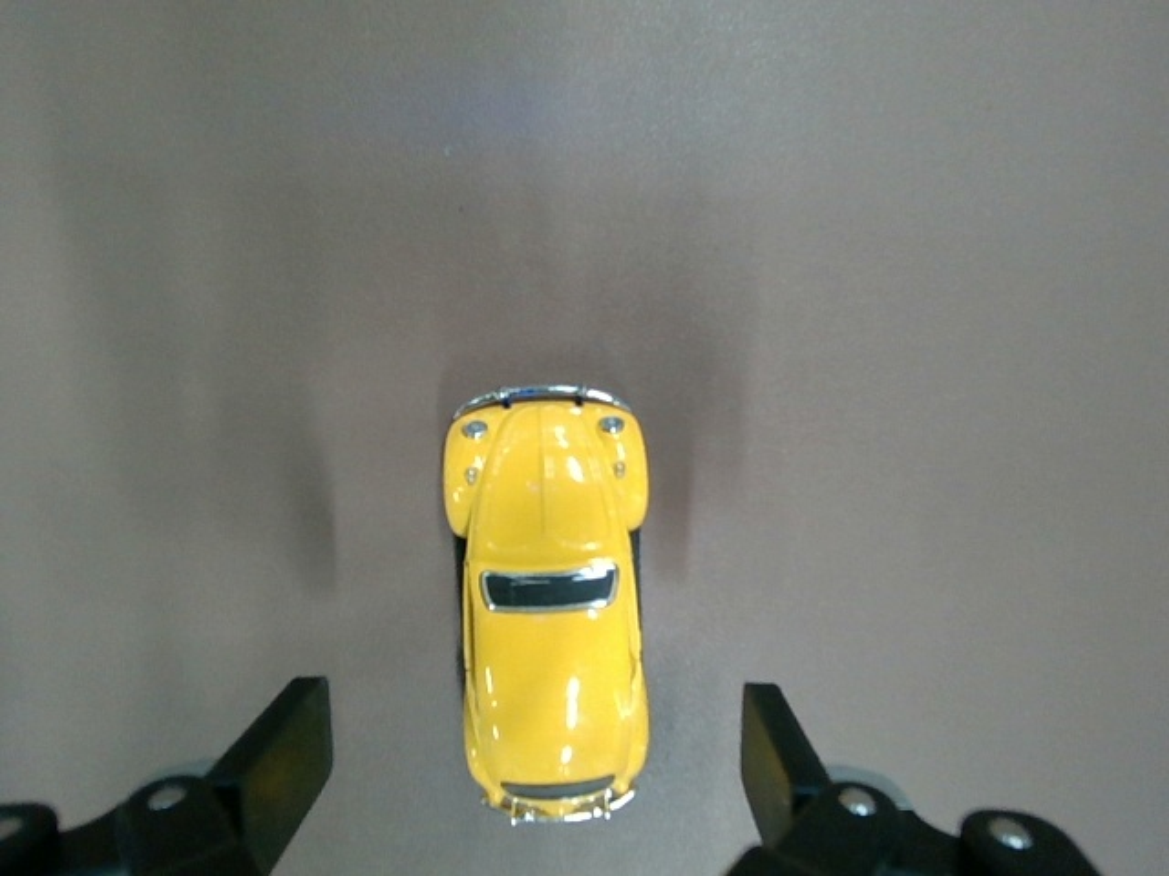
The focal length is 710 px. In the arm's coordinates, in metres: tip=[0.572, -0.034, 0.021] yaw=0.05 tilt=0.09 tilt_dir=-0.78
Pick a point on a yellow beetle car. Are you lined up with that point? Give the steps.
Yellow beetle car: at (545, 473)
Going straight down, the gripper lands at: (542, 697)
Error right in the picture ~ 0.002 m
Error up in the picture ~ 0.054 m
Picture right, in the arm's axes = (cos(yaw), sin(yaw)) = (cos(0.05), sin(0.05)) = (0.999, 0.050)
Picture up, in the arm's axes = (-sin(yaw), cos(yaw)) = (-0.050, 0.999)
Move = error right * picture right + error up * picture up = 0.002 * (0.999, 0.050) + 0.054 * (-0.050, 0.999) = (-0.001, 0.054) m
Goal = tip + move = (0.572, -0.034) + (-0.001, 0.054) = (0.571, 0.020) m
Length of the move = sqrt((-0.001)**2 + 0.054**2) = 0.054 m
Lined up (within 0.02 m)? 0.054 >= 0.02, so no
